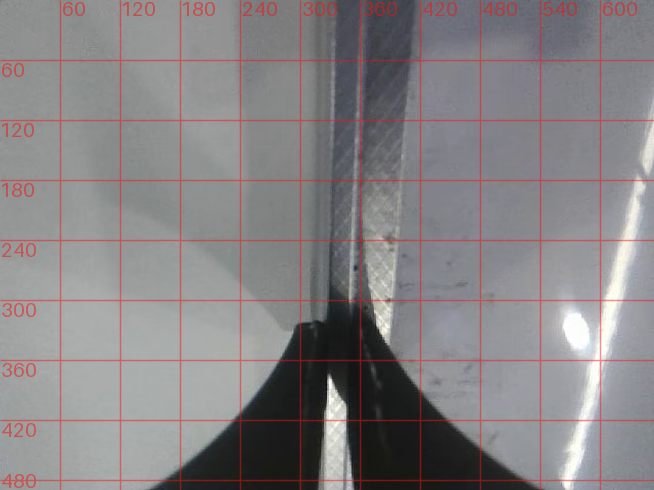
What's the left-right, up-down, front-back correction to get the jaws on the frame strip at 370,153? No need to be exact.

1 cm to the right; 5 cm up; 1 cm forward.

